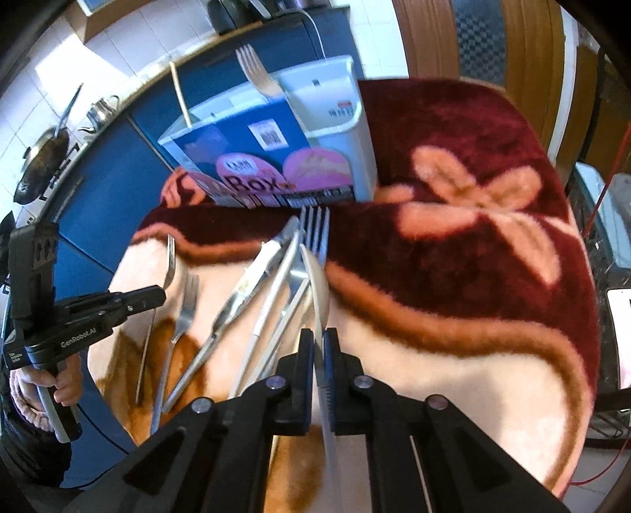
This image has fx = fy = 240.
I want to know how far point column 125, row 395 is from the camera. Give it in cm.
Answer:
18.1 cm
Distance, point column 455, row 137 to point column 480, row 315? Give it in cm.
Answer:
19.4 cm
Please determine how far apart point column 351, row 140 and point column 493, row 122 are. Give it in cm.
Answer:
21.7 cm
